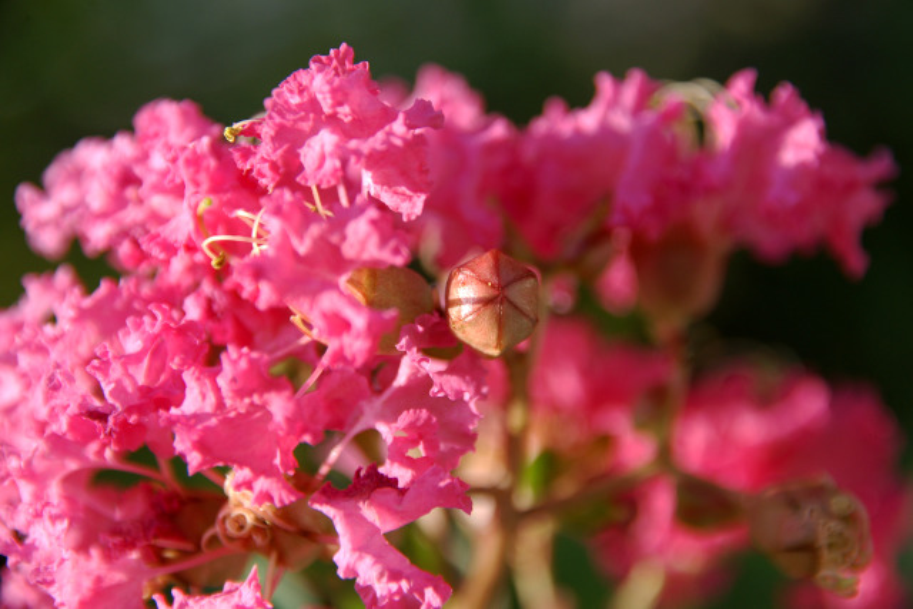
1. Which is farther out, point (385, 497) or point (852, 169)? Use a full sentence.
Checking point (385, 497) against point (852, 169), the farther from the camera turns out to be point (852, 169).
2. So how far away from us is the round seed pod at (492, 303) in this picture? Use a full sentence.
The round seed pod at (492, 303) appears at a camera distance of 105 mm.
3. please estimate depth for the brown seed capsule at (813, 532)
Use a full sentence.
The brown seed capsule at (813, 532) has a depth from the camera of 121 mm.
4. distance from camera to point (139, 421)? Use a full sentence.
The distance from the camera to point (139, 421) comes out to 104 mm.
